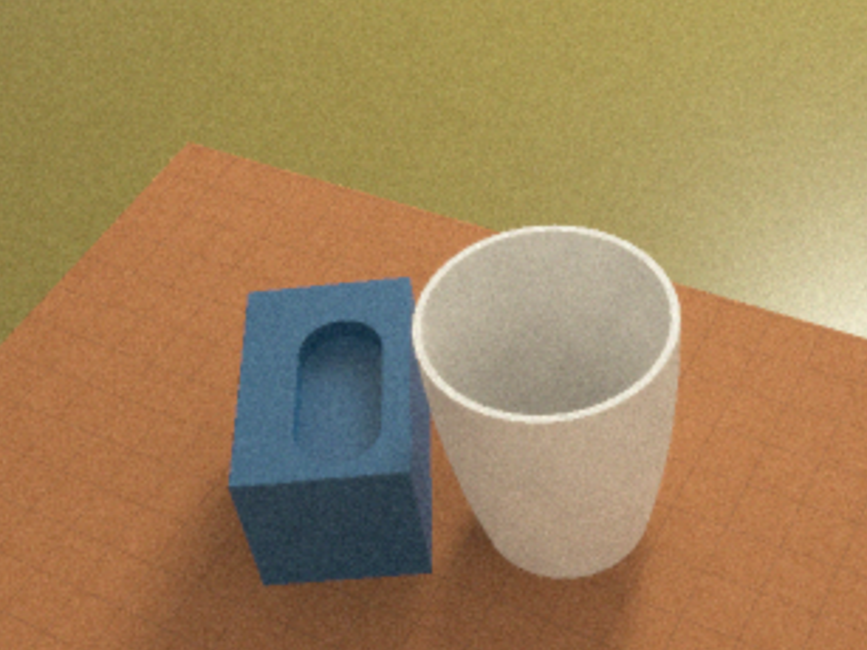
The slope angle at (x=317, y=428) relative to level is 0 degrees.
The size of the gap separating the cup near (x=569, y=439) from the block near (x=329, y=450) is 1.0 centimetres.
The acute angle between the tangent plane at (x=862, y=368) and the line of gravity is 90 degrees.
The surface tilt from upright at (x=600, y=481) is 5 degrees.
